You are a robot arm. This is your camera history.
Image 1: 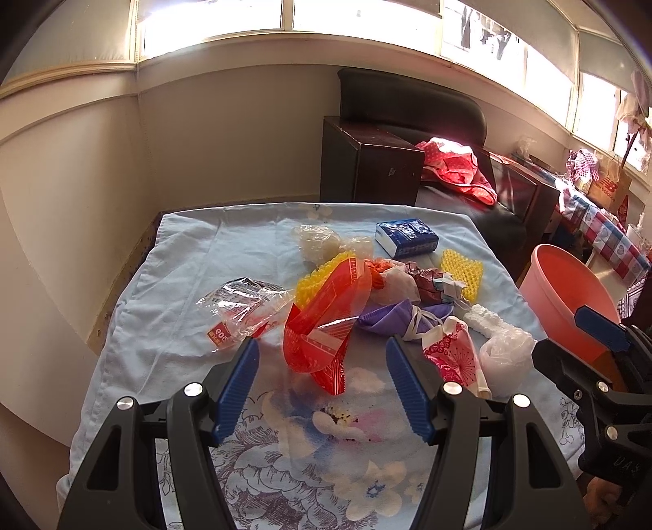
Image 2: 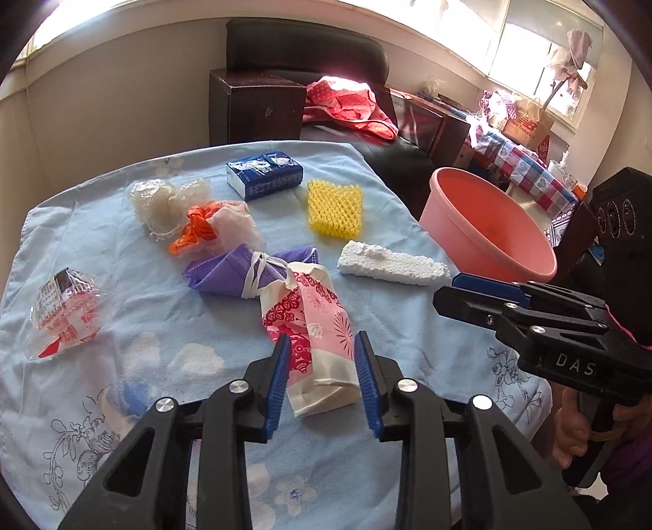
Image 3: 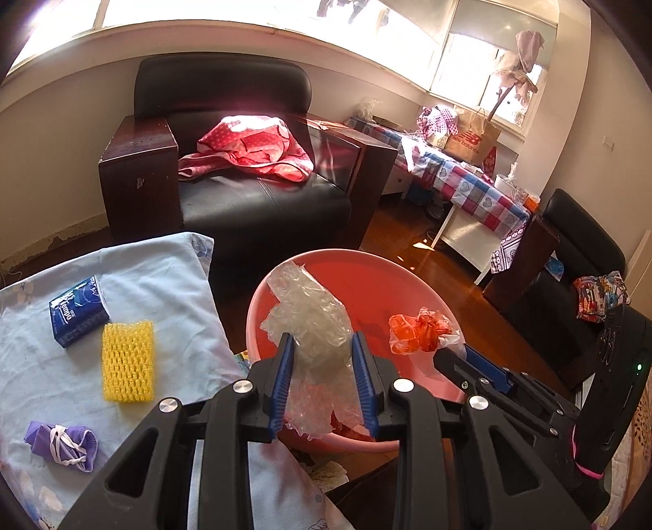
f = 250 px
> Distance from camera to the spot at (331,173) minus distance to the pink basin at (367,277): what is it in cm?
approx. 54 centimetres
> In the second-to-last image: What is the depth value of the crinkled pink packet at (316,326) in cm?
approx. 13 centimetres
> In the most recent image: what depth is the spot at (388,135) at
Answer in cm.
approx. 135 centimetres
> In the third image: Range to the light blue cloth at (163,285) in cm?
approx. 24 centimetres
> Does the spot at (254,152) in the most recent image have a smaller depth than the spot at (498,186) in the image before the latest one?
yes
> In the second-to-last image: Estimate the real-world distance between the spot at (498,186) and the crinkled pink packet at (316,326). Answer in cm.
approx. 223 centimetres
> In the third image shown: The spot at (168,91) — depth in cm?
approx. 61 centimetres
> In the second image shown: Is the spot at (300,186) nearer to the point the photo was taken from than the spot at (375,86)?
yes
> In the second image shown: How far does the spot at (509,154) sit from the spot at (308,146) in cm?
approx. 141 centimetres
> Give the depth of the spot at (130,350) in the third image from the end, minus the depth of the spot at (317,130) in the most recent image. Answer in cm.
-66 centimetres
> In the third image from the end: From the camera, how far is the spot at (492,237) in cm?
approx. 74 centimetres
